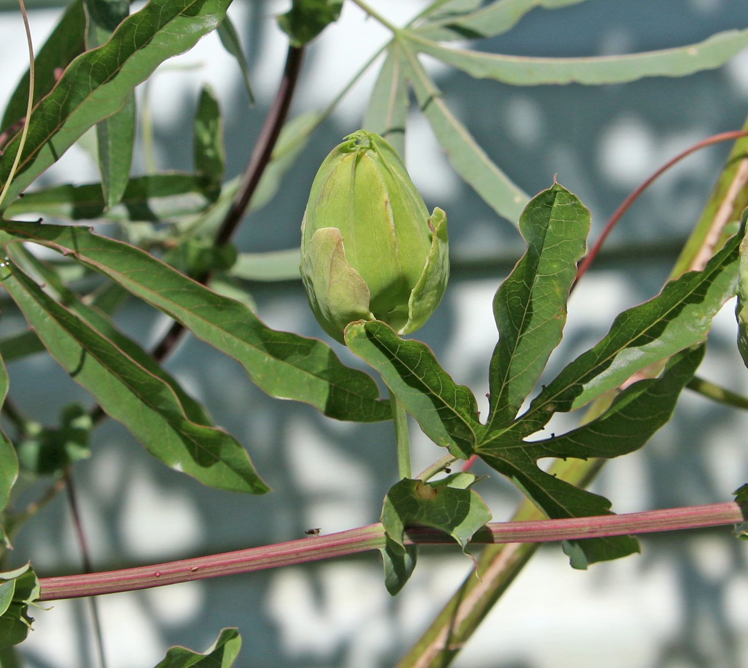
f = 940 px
Question: Is the passion flower bud near (371,241) or the pink stem segment near (375,538) the larger object?
Answer: Of the pink stem segment near (375,538) and the passion flower bud near (371,241), the object with the longer maximum extent is the pink stem segment.

Question: How far is the passion flower bud near (371,241) from where the picture was taken (cm)? Round it.
Answer: Seen from the camera, the passion flower bud near (371,241) lies at a depth of 16 centimetres.

Question: In this image, is the passion flower bud near (371,241) narrower than 4 centimetres? Yes or no?
Answer: Yes.

